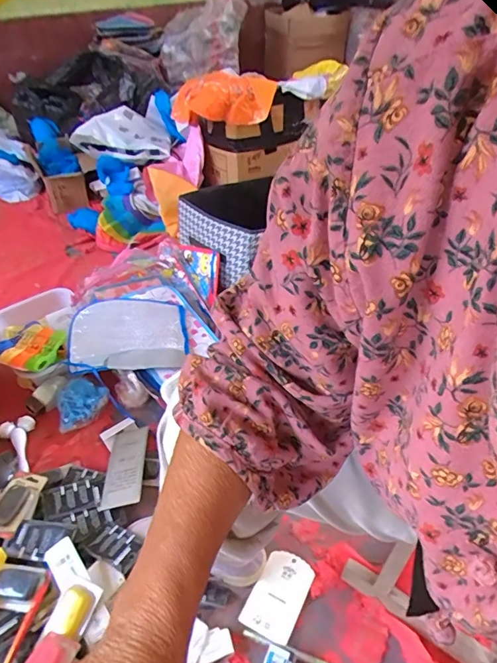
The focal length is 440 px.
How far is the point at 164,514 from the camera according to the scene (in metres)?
0.28

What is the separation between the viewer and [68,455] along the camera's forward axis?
86.4 centimetres

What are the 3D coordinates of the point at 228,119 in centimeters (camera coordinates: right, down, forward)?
(-6.0, -64.8, 134.4)

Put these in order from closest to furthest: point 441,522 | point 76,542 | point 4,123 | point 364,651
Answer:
point 441,522 → point 364,651 → point 76,542 → point 4,123

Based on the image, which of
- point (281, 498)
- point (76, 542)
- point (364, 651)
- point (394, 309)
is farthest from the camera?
point (76, 542)

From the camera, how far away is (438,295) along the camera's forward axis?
206 mm

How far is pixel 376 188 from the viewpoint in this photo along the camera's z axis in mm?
196

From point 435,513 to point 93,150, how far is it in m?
1.72

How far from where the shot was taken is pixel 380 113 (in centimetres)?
19.2

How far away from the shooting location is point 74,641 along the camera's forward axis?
0.57 meters

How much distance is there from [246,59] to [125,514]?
2.56 meters

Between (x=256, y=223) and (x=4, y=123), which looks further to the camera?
(x=4, y=123)

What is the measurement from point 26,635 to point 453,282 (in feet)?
2.31

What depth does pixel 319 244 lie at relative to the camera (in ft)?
0.75

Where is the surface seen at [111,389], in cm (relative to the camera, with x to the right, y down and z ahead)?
(-29.9, 12.7, 96.0)

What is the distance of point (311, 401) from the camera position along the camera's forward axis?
0.979 ft

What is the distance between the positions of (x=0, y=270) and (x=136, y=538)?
96.1 centimetres

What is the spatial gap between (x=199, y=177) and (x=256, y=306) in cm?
130.4

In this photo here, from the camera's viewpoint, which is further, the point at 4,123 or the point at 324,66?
the point at 4,123

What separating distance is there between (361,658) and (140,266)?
3.180 ft

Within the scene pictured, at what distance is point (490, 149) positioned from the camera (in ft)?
0.55

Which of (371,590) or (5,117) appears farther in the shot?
(5,117)

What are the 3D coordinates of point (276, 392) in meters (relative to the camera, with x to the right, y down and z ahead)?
(0.019, 0.042, 0.307)
